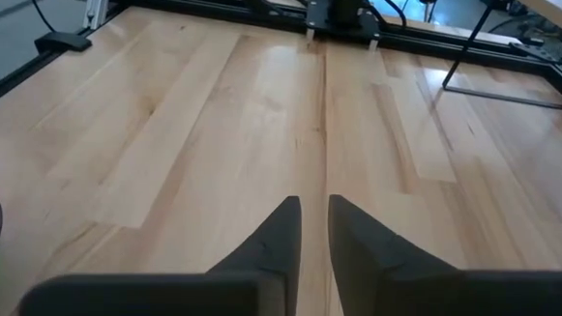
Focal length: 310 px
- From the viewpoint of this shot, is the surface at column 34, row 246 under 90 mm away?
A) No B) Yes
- A
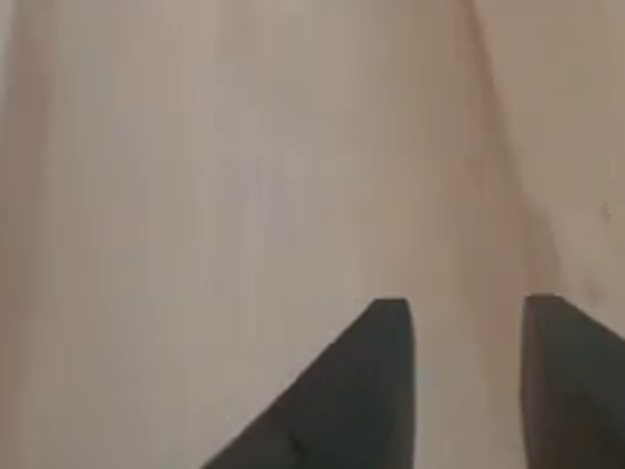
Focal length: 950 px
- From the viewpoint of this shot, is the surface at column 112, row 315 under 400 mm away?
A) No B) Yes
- B
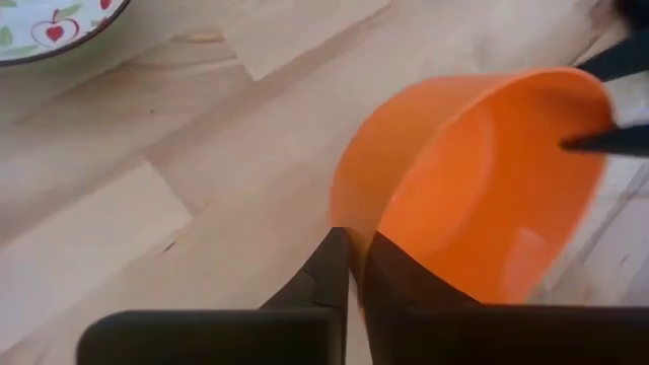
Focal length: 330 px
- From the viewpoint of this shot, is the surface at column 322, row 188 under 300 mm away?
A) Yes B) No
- A
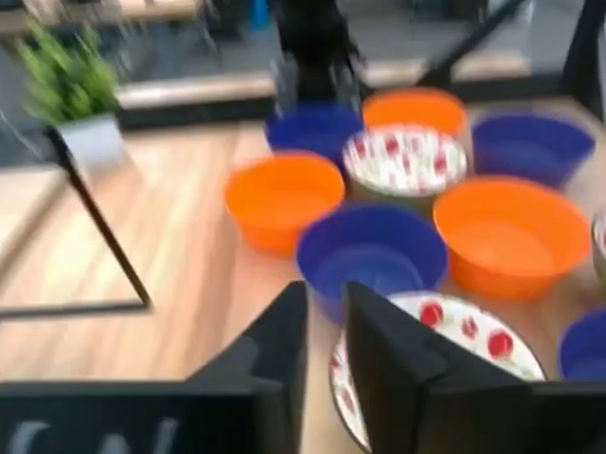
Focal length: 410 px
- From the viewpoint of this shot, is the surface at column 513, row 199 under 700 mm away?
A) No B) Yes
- B
